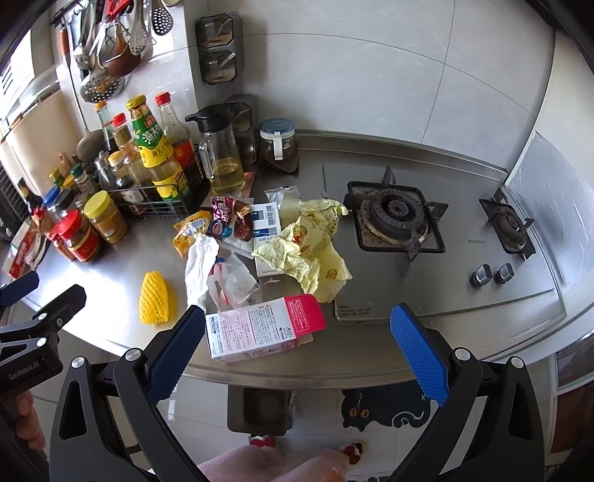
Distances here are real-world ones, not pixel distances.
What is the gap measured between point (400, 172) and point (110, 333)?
0.756 metres

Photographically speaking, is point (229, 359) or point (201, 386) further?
point (201, 386)

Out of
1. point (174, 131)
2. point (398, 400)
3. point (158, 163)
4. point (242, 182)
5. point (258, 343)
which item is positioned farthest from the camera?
point (398, 400)

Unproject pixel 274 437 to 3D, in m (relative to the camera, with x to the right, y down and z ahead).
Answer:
(-0.097, 0.880, 0.754)

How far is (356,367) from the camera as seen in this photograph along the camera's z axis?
284 mm

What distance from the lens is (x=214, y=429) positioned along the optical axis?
0.756 metres

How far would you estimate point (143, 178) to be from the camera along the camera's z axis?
1.230 feet

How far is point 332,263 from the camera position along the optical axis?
0.338 metres

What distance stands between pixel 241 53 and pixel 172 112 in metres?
0.214

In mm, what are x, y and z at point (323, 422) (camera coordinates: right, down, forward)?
(125, 821, 803)

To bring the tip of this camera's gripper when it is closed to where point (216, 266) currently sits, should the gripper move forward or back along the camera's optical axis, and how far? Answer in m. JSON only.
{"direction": "forward", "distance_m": 0.156}

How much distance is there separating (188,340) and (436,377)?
105 millimetres

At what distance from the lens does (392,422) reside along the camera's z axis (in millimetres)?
776

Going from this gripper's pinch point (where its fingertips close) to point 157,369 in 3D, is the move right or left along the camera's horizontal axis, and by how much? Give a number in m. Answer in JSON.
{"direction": "left", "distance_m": 0.052}

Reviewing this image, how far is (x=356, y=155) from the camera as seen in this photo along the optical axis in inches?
23.52

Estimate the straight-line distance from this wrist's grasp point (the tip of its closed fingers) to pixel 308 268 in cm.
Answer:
16.4

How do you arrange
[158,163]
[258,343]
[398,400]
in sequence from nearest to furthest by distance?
1. [258,343]
2. [158,163]
3. [398,400]

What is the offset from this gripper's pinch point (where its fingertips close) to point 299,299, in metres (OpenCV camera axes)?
(0.002, 0.034, 0.155)

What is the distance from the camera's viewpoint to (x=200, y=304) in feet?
0.998

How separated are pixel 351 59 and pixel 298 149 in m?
0.298

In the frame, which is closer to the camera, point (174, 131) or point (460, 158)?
point (174, 131)

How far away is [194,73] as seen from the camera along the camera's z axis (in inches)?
13.43

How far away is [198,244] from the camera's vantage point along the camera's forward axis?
32.7cm

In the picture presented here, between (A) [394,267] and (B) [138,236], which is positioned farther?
(B) [138,236]

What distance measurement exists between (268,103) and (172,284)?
19.24 inches

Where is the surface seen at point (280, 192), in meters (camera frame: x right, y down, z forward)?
(-0.025, -0.082, 0.357)

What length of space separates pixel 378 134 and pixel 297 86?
0.873 feet
